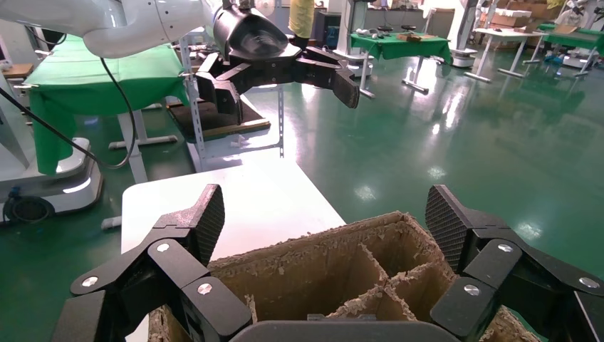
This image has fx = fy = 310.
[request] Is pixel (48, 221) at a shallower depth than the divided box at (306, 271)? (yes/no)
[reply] no
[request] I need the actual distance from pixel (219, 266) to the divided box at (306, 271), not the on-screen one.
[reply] 14 centimeters
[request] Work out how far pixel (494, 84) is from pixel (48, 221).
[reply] 585 centimeters
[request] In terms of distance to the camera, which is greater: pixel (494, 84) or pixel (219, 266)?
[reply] pixel (494, 84)
